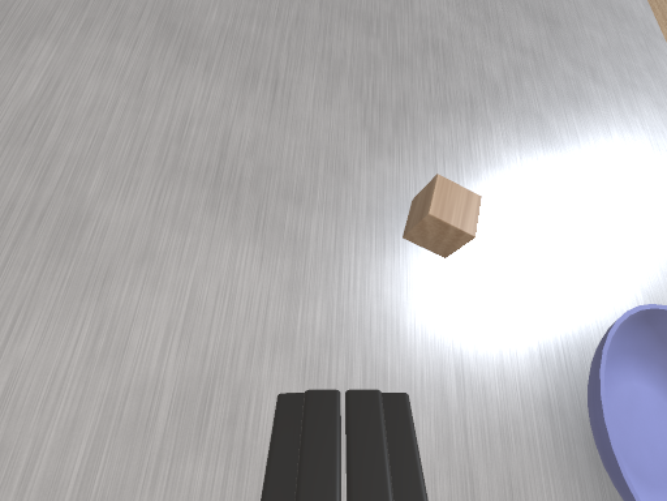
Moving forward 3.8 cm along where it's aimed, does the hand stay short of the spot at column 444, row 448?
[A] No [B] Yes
B
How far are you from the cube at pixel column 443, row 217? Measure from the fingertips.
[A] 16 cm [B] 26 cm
A
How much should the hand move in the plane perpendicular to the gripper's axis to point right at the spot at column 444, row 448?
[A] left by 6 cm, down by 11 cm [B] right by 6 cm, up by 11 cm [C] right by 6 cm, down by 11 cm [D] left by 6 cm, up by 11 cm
C
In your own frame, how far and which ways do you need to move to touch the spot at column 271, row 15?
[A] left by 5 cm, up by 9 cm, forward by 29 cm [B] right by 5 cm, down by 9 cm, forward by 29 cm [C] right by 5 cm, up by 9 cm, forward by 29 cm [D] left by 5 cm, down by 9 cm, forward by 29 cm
A
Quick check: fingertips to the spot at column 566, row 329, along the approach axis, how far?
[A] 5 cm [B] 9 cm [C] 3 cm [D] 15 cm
D
